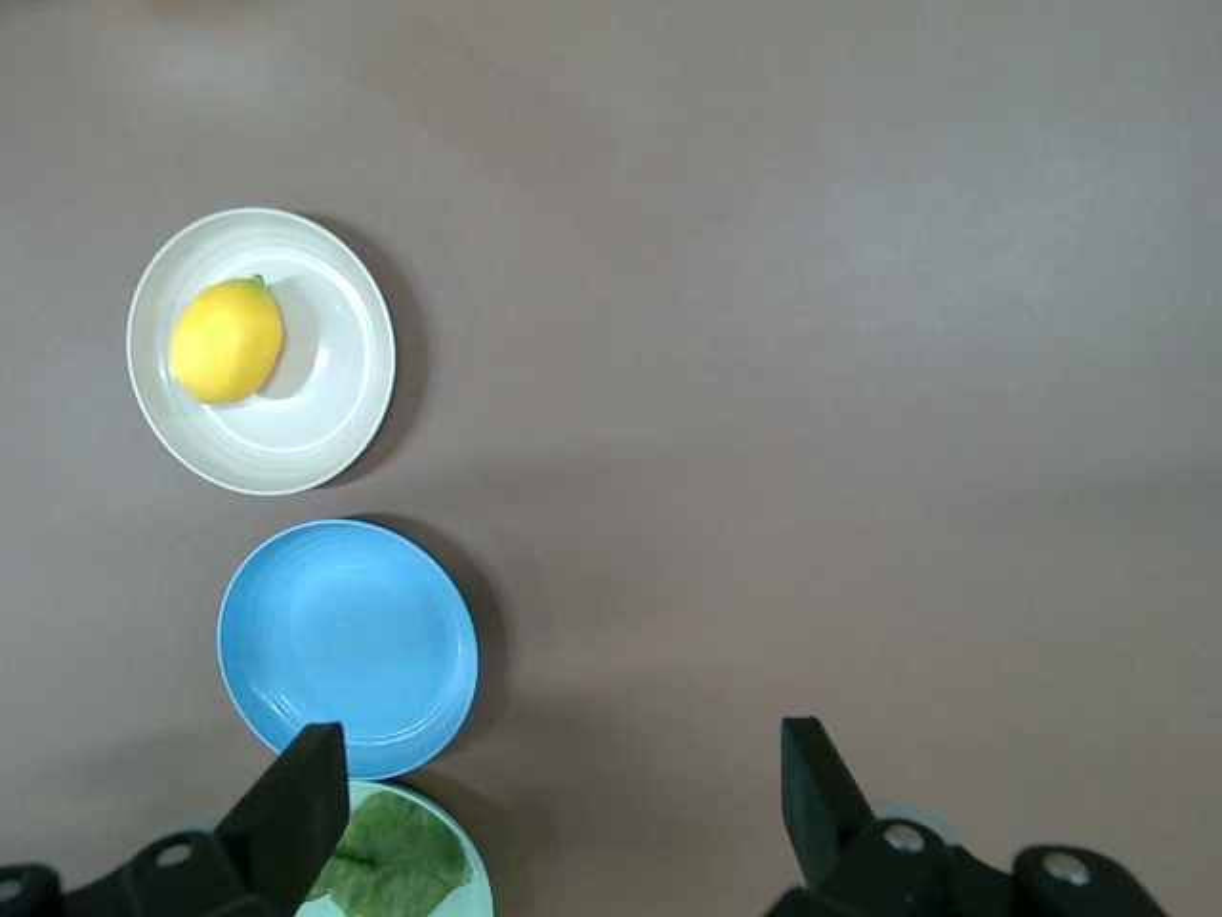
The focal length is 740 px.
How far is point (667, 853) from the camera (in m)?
0.551
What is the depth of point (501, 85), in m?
0.492
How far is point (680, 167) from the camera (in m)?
0.487
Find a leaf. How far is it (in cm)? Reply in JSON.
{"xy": [396, 864], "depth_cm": 56.5}
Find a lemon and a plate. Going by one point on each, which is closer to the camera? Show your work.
Lemon: pixel (226, 339), depth ≈ 47.1 cm
Plate: pixel (302, 428), depth ≈ 53.0 cm
Compare the depths: 47.1 < 53.0
Answer: lemon
